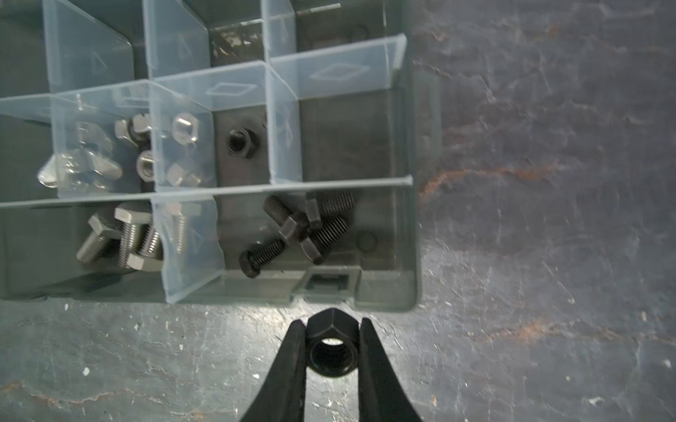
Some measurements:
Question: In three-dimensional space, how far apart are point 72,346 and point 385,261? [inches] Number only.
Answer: 12.0

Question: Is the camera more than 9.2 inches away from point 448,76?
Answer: no

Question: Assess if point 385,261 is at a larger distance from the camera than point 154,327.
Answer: no

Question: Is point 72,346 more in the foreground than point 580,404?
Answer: no

